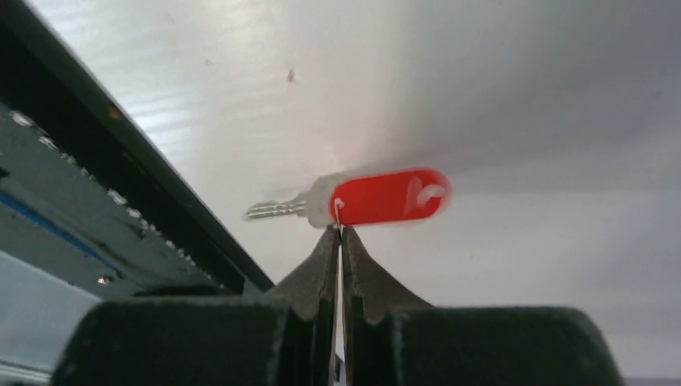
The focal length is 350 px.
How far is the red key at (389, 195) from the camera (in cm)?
15.3
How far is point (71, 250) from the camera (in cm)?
21.8
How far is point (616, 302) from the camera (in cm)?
25.8
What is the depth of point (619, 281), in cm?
22.9
